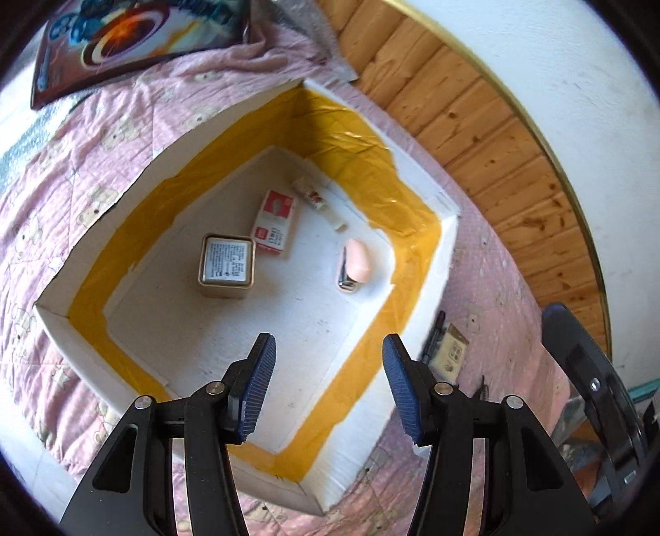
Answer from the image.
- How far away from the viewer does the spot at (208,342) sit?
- 8.7 inches
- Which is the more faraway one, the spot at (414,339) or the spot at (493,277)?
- the spot at (493,277)
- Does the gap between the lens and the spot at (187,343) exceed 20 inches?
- no
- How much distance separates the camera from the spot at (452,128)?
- 16.1 inches
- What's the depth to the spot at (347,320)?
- 11.3 inches
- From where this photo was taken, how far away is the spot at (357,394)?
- 7.5 inches
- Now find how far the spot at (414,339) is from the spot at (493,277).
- 15.6 inches
